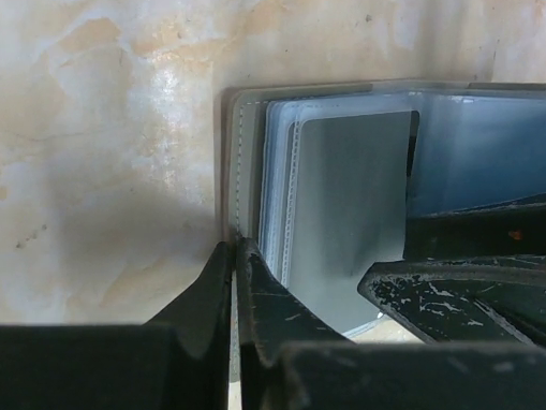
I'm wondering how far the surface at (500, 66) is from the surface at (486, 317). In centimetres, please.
About 12.2 centimetres.

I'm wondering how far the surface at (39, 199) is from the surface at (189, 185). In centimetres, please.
About 4.2 centimetres.

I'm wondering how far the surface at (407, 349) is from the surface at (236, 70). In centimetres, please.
About 11.4 centimetres.

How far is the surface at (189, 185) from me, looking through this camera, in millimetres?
About 138 millimetres.

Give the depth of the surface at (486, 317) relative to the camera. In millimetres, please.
About 143 millimetres.

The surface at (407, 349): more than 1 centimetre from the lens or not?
Yes.

